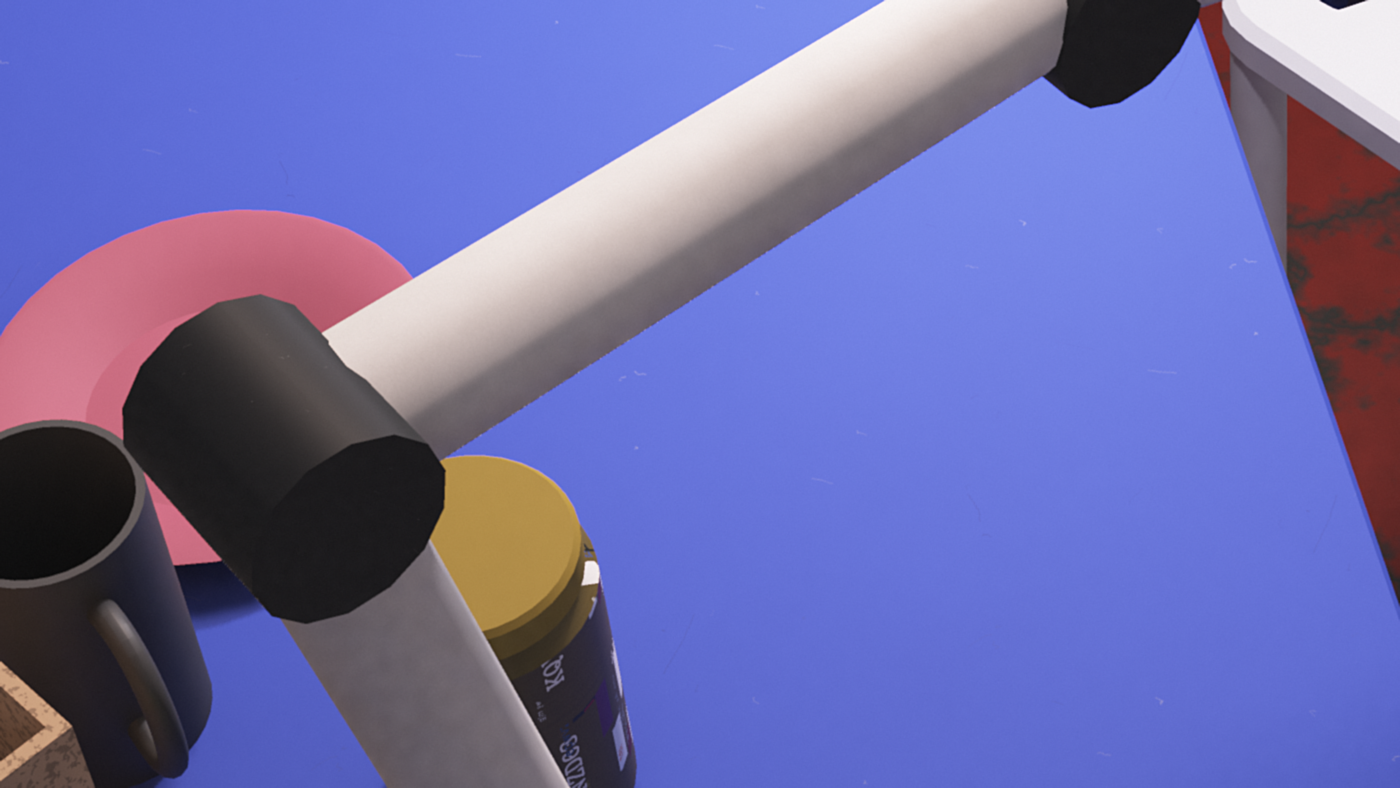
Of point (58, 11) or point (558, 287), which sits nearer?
point (558, 287)

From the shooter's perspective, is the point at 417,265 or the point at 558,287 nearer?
the point at 558,287

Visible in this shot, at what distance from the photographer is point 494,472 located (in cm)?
125.0

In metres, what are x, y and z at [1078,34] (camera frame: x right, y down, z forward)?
(0.105, -0.100, 1.135)

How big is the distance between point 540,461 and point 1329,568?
0.28 metres

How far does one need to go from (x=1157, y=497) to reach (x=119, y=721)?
35.5 centimetres

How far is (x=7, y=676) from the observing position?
1.10m

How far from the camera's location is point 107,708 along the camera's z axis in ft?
4.30

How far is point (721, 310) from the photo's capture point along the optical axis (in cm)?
145.5

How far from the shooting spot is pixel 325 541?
92.8cm

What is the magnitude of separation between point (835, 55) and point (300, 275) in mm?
437

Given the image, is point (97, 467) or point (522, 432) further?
point (522, 432)

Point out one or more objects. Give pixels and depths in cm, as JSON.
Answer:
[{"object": "mug", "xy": [102, 610], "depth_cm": 127.1}]

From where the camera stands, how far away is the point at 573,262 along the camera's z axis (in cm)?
99.3

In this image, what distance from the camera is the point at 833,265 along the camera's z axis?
1.46m

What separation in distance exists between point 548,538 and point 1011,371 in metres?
0.25

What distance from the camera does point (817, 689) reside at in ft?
4.40

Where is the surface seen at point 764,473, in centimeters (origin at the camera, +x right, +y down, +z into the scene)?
(2.2, 2.7, 140.3)
